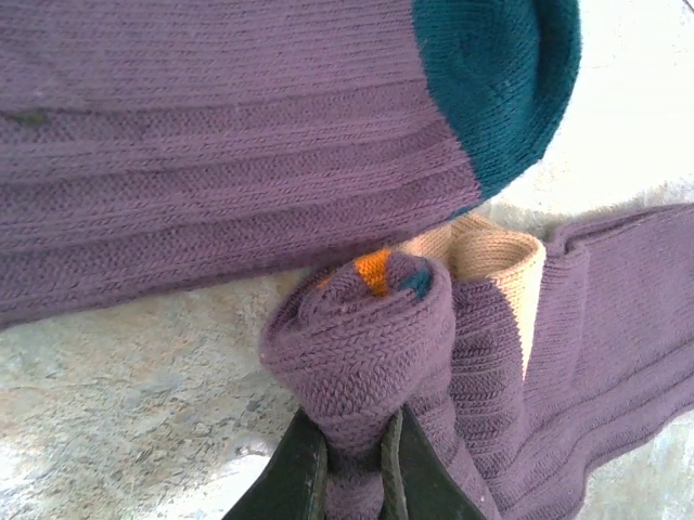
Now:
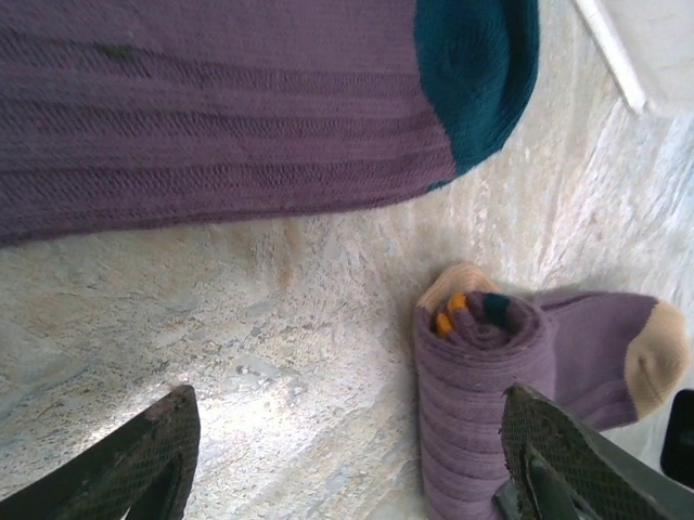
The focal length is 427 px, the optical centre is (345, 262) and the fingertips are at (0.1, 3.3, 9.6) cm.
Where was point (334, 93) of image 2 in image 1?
[313, 119]
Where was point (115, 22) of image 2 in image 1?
[22, 82]
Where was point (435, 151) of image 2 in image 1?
[450, 171]
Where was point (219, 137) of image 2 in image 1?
[167, 195]
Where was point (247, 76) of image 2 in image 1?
[198, 117]
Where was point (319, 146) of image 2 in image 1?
[297, 187]
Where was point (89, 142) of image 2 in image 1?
[8, 224]
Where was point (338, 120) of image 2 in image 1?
[321, 151]
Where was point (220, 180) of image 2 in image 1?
[171, 246]
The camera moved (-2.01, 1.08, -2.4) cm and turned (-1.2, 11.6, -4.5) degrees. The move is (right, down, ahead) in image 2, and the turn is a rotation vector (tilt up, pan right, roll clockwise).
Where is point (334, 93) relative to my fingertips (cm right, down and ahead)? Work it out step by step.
In image 1: (313, 119)
Lens distortion: small
Without the rotation = (313, 119) rotated by (1.2, -11.6, 4.5) degrees = (235, 98)
Disparity in x = 235 - 334 = -99 px
Pixels from centre = 235 - 345 = -110 px
Depth = (focal length * move right - pixels from centre * move ahead) / disparity = (427 * (-2.01) - (-110) * (-2.4)) / (-99) = (-858.27 - 264) / (-99) = -1122.27 / (-99) = 11.3 cm
Right of the camera = (x - centre x) * depth / focal length = (334 - 345) * 11.3 / 427 = -0.3 cm
Down from the camera = (y - centre y) * depth / focal length = (93 - 262) * 11.3 / 427 = -4.5 cm
From the fingertips = (right, down, depth) - fingertips = (-0.3, -4.5, 11.3) - (0.1, 3.3, 9.6) = (-0.4, -7.8, 1.7) cm
Between the fingers? no
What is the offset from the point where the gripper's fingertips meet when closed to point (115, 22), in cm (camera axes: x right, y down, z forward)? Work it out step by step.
In image 1: (22, 82)
Lens distortion: small
Without the rotation = (22, 82) rotated by (1.2, -11.6, 4.5) degrees = (-125, -1)
Disparity in x = -125 - 115 = -240 px
Pixels from centre = -125 - 345 = -470 px
Depth = (focal length * move right - pixels from centre * move ahead) / disparity = (427 * (-2.01) - (-470) * (-2.4)) / (-240) = (-858.27 - 1128) / (-240) = -1986.27 / (-240) = 8.3 cm
Right of the camera = (x - centre x) * depth / focal length = (115 - 345) * 8.3 / 427 = -4.5 cm
Down from the camera = (y - centre y) * depth / focal length = (22 - 262) * 8.3 / 427 = -4.7 cm
From the fingertips = (right, down, depth) - fingertips = (-4.5, -4.7, 8.3) - (0.1, 3.3, 9.6) = (-4.6, -8.0, -1.3) cm
Between the fingers? no
